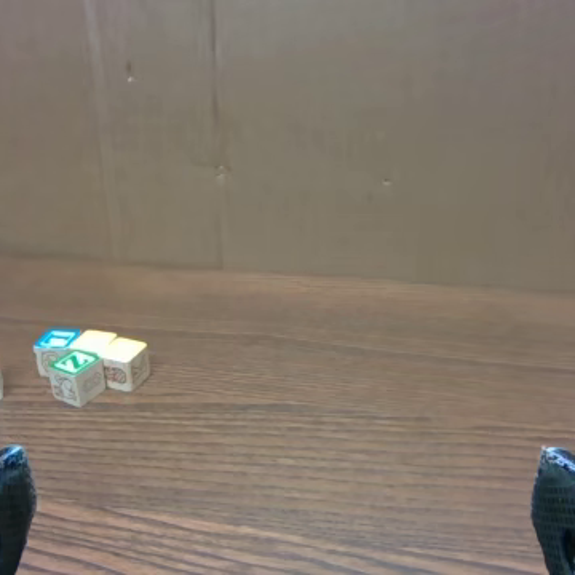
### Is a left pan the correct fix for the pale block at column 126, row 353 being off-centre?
yes

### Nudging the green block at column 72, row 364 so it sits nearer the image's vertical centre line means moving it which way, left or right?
right

